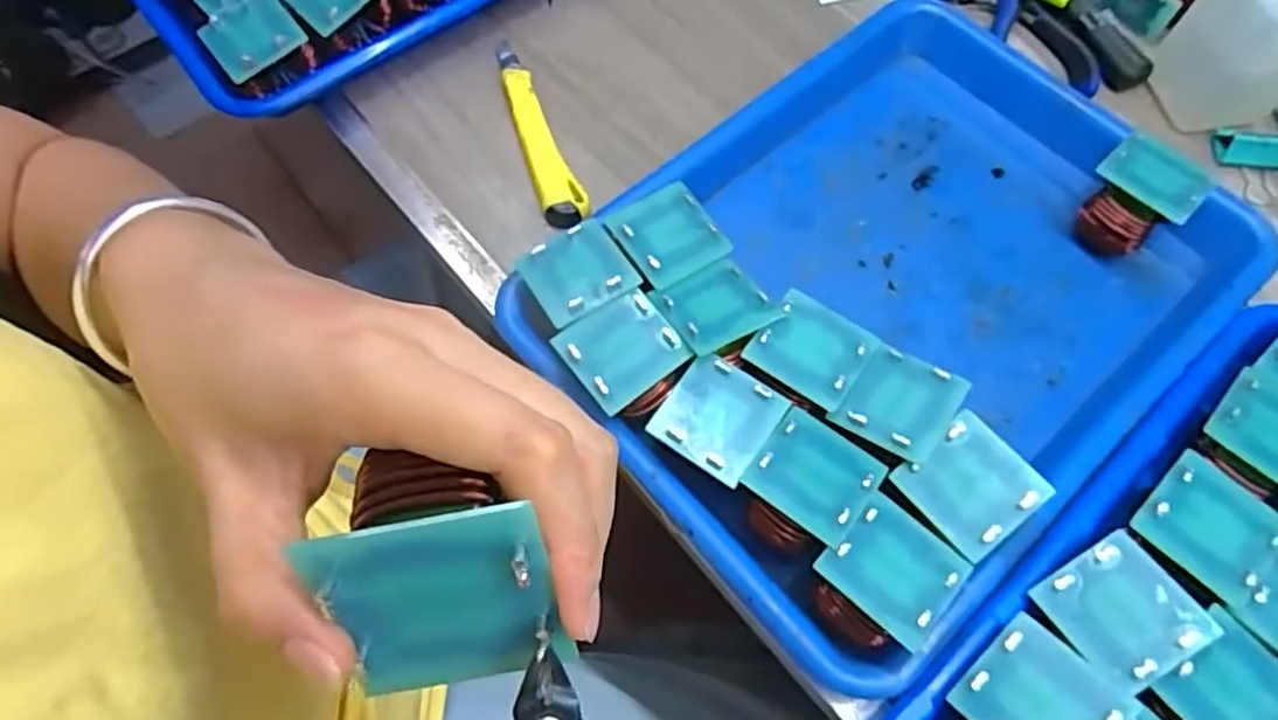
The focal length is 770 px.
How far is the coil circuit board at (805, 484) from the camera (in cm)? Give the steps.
Edge pixels: (766, 440), (864, 509)
True size across the view ≈ 5.1 cm
Size in pixels = √((864 − 766)² + (509 − 440)²) = 120 px
Depth = focal length × true size ÷ size in pixels = 770 × 5.1 ÷ 120 = 32.7 cm
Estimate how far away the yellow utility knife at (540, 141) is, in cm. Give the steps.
Edge pixels: (496, 48), (578, 223)
True size across the view ≈ 11.2 cm
Size in pixels = √((578 − 496)² + (223 − 48)²) = 193 px
Depth = focal length × true size ÷ size in pixels = 770 × 11.2 ÷ 193 = 44.7 cm
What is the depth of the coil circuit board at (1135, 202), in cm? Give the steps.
Edge pixels: (1175, 152), (1094, 254)
True size across the view ≈ 6.8 cm
Size in pixels = √((1175 − 1094)² + (254 − 152)²) = 130 px
Depth = focal length × true size ÷ size in pixels = 770 × 6.8 ÷ 130 = 40.3 cm
